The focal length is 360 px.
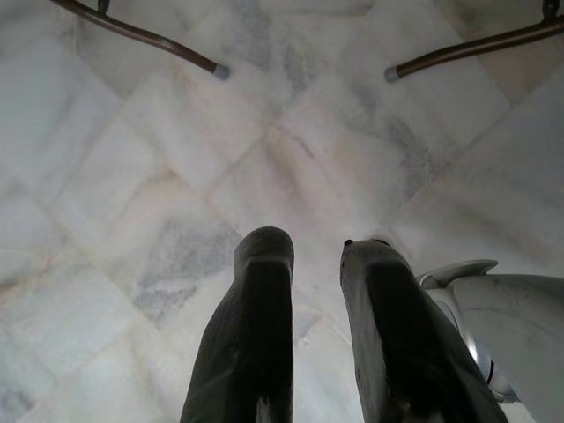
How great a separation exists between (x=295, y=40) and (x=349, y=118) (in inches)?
7.22

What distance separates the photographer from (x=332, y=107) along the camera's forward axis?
659 mm

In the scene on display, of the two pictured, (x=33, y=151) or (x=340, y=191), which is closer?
(x=340, y=191)

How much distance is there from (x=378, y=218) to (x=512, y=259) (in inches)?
9.06

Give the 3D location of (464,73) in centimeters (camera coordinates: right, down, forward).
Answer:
(31.8, -24.0, 62.3)

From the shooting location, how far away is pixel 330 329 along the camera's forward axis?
638 millimetres

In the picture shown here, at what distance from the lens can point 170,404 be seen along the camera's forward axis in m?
0.675

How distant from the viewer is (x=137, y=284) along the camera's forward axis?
0.699 m

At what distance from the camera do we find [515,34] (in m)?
0.494

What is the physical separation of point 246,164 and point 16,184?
1.686 feet

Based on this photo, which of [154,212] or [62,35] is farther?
[62,35]

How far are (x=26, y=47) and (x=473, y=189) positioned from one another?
993 mm

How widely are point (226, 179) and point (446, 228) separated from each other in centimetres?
40.5

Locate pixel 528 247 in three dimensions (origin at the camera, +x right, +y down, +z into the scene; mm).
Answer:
(410, 61, 594)

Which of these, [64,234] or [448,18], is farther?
[64,234]

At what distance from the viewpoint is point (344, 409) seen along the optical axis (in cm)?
62.6

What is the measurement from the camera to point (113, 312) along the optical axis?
2.307ft

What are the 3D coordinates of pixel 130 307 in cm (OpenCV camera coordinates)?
(-29.8, 19.0, 69.8)

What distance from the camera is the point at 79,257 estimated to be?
72.4 centimetres

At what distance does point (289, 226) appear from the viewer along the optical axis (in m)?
0.658

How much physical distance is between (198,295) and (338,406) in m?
0.321
